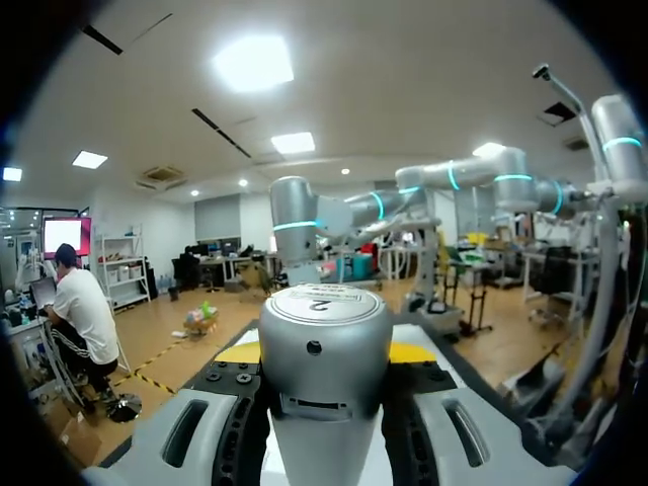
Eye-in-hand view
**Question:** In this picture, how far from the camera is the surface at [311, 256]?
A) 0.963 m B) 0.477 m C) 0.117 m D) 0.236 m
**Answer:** B

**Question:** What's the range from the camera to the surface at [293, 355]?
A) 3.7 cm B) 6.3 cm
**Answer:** B

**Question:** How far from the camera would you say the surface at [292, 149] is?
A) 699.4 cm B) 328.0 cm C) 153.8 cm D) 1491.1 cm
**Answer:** B

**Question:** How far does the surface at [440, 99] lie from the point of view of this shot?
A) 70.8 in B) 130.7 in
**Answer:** A

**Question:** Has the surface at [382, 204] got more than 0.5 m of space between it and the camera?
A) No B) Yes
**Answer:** B

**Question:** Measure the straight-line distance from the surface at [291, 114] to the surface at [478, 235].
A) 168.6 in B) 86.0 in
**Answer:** A

